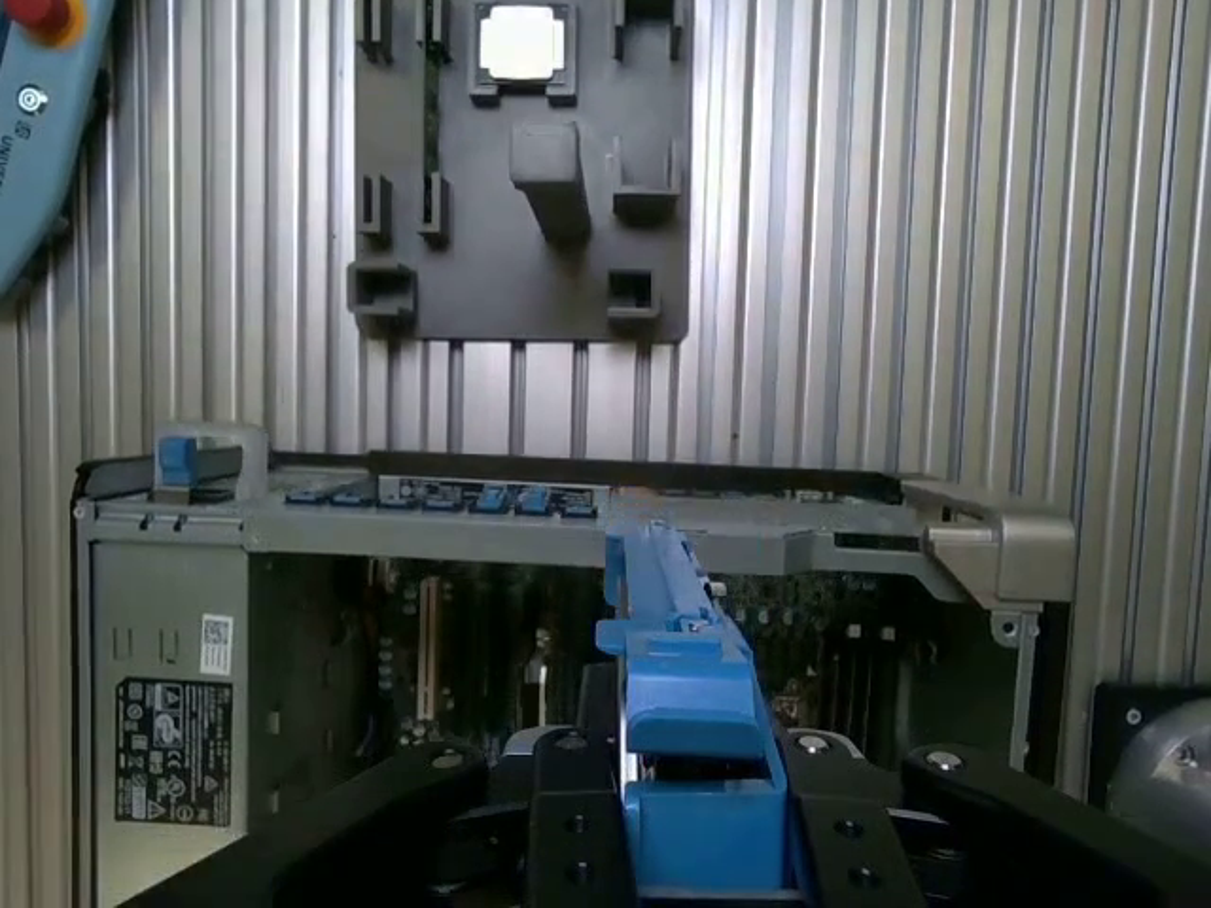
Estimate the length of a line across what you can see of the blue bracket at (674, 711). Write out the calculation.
Actual size ≈ 1.9 cm
Opposite edges: (622, 720), (761, 698)
Size in pixels = √((761 - 622)² + (720 - 698)²) = 141 px
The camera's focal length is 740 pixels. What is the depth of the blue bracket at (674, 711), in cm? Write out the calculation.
Distance = focal length · actual size / size in pixels = 740 · 1.9 / 141 = 10.0 cm
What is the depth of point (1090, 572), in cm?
47.2
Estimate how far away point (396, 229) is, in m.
0.455
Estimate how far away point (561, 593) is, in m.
0.453
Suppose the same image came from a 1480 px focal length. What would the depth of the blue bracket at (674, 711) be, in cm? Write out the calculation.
Distance = focal length · actual size / size in pixels = 1480 · 1.9 / 141 = 19.9 cm
